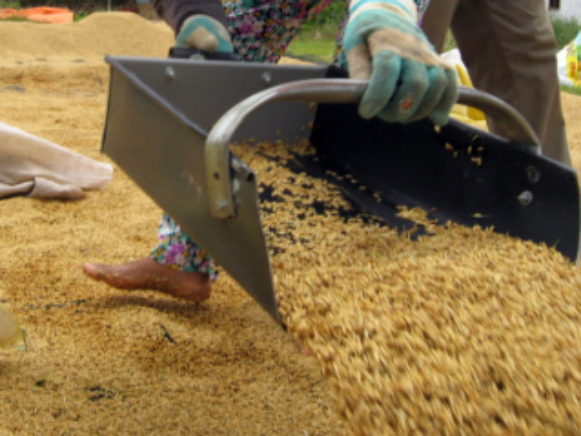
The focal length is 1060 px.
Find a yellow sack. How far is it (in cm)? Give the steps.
Pixel: (463, 81)
Edge pixels: (452, 50), (472, 124)
Span in the image = sqrt((472 - 452)^2 + (124 - 50)^2) = 77 px
Real span ≈ 18.7 cm
Distance from the camera = focal length * real span / span in the image = 1060 * 18.7 / 77 = 257.4 cm
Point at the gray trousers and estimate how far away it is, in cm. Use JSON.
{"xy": [496, 17], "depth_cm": 173.5}
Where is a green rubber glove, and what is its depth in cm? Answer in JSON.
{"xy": [396, 59], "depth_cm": 112.9}
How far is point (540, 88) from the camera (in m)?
1.74
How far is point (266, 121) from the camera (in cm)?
155.8
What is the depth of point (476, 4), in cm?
175.3
